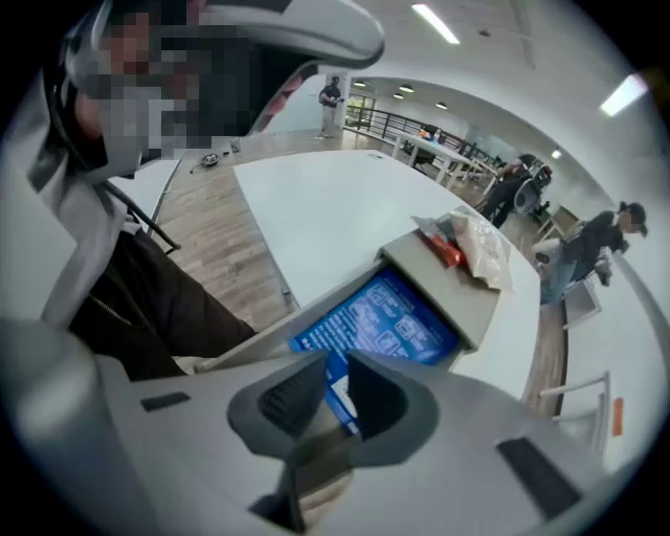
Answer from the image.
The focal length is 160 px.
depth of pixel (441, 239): 5.4 in
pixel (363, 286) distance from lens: 5.9 in
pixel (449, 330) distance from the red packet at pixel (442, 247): 3.0 in
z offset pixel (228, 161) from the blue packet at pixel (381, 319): 81.2 in
